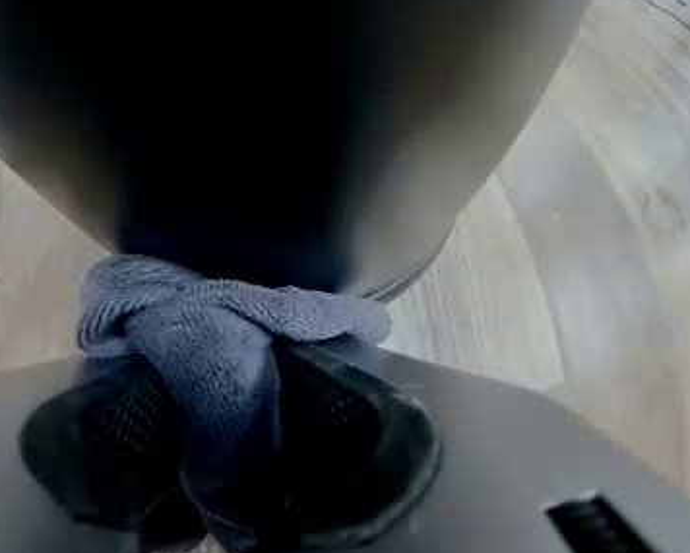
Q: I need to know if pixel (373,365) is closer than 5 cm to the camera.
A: no
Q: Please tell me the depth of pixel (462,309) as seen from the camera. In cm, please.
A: approximately 14.2 cm
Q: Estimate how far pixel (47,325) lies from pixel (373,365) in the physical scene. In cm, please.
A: approximately 16.2 cm
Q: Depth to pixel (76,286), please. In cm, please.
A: approximately 11.9 cm
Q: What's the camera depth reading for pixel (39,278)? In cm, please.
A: approximately 11.4 cm
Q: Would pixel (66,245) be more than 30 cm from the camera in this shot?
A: no
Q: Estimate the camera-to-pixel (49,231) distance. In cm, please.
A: approximately 12.4 cm
